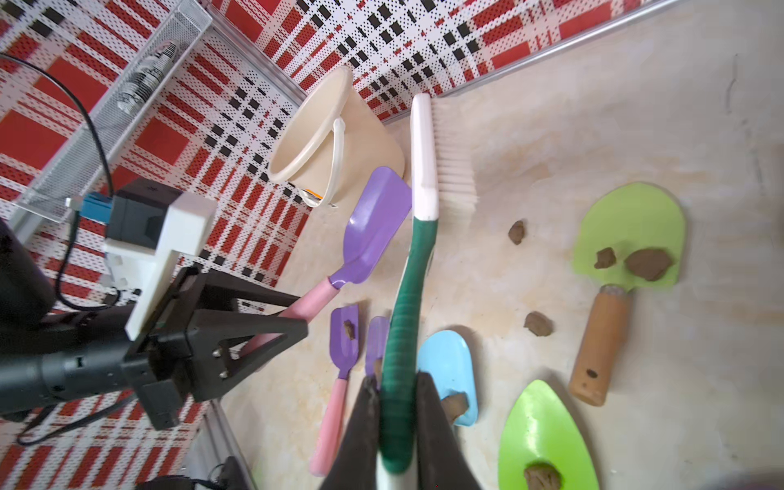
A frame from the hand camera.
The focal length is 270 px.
Determine the distance from the round cream-beige plastic bucket seen at (336, 141) to the green-handled white-bristled brush seen at (442, 172).
A: 7 in
B: 12 in
C: 4 in
D: 2 in

B

Guess the length of the bare wooden handle.
A: 2 in
B: 4 in

B

Please identify which of the green-handled white-bristled brush and the bare wooden handle is nearest the camera.
A: the bare wooden handle
B: the green-handled white-bristled brush

B

What distance separates the round cream-beige plastic bucket from the camera?
A: 8 in
B: 15 in

B

